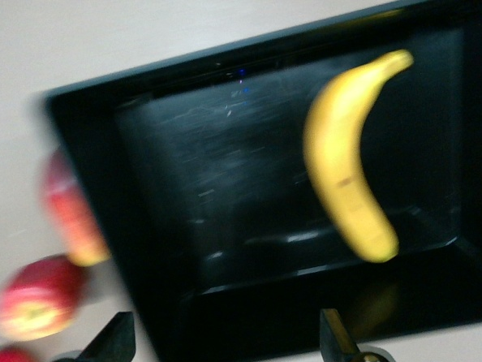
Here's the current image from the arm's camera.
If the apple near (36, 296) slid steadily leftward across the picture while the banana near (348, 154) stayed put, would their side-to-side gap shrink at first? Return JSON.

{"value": "no"}

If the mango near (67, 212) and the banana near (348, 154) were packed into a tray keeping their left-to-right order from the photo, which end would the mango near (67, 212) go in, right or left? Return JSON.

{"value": "left"}

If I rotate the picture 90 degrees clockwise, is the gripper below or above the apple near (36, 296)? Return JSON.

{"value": "below"}

